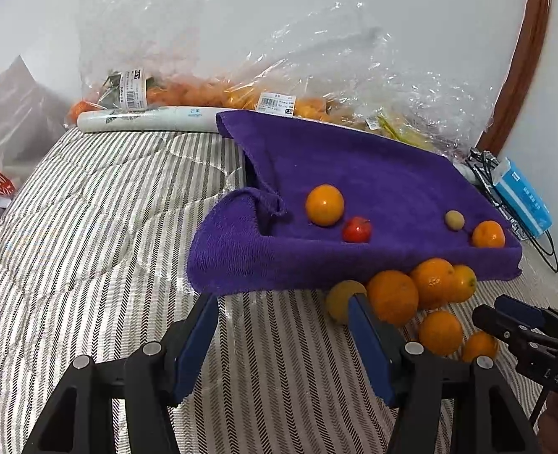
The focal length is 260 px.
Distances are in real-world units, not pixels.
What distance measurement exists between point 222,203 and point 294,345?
9.9 centimetres

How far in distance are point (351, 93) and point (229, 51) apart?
208 millimetres

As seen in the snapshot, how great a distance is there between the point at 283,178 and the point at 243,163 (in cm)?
6.0

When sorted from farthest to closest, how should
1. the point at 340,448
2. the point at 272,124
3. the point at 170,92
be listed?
the point at 170,92 > the point at 272,124 > the point at 340,448

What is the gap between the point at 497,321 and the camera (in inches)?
5.12

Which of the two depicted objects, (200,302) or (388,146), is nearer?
(200,302)

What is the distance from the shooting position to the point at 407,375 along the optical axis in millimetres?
62

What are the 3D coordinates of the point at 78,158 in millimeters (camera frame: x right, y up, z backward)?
(-235, 82, -229)

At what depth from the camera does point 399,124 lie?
1.166 feet

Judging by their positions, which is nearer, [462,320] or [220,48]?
[462,320]

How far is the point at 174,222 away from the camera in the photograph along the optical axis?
0.639 ft

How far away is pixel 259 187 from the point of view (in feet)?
0.658

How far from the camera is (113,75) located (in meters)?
0.233

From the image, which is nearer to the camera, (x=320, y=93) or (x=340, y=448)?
(x=340, y=448)

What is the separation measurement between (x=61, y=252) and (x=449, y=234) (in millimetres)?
380

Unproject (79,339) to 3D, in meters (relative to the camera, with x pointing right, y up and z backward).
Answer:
(-0.121, -0.067, -0.110)

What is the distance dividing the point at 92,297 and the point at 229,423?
0.115 m

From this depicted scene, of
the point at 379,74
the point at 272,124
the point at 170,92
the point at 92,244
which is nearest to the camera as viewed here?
the point at 92,244

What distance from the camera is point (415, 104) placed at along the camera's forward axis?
37.9 centimetres

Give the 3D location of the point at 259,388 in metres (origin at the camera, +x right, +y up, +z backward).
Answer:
(-0.011, -0.087, -0.120)

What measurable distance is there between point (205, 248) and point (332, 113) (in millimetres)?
323

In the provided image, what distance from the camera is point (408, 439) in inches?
1.51

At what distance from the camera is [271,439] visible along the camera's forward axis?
10.0cm
